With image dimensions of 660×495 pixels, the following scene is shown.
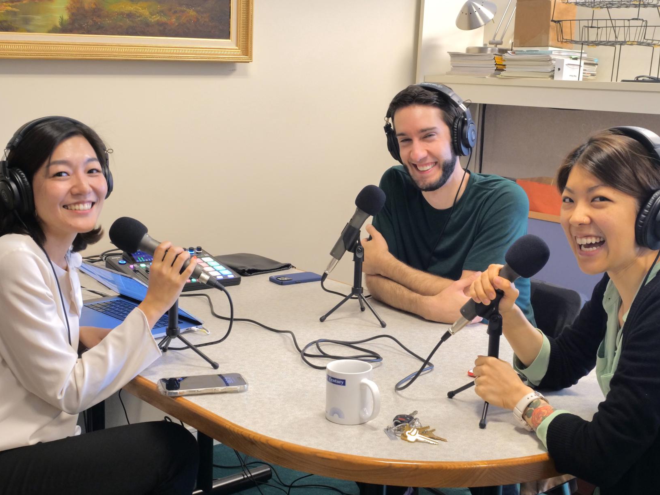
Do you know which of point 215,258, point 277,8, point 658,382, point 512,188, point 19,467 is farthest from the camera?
point 277,8

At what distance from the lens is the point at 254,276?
2.18 metres

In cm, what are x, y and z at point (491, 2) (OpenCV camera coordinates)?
(70, -106, 297)

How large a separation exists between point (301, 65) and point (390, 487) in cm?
184

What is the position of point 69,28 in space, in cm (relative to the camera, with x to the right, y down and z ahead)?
(-87, -73, 233)

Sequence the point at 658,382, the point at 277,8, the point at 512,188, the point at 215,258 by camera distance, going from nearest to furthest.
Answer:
the point at 658,382 → the point at 512,188 → the point at 215,258 → the point at 277,8

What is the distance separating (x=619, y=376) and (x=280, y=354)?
710 mm

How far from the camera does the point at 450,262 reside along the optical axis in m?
2.00

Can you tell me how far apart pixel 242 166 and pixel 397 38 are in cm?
96

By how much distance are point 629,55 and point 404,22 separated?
989 mm

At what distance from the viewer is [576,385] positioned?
55.1 inches

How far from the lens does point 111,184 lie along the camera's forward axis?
5.27 feet

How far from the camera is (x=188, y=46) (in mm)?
2585

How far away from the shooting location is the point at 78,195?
4.76ft

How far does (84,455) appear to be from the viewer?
1.33 metres

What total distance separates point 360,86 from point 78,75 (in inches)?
48.6

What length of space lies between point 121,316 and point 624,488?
1190mm

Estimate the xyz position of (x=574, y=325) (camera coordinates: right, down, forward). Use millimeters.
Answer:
(507, 162, 1425)

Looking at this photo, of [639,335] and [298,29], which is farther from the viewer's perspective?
[298,29]

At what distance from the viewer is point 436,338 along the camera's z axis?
5.41 feet

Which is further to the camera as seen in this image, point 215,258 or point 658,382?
point 215,258

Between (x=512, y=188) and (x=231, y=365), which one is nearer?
(x=231, y=365)

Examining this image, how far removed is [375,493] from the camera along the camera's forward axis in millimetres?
1298
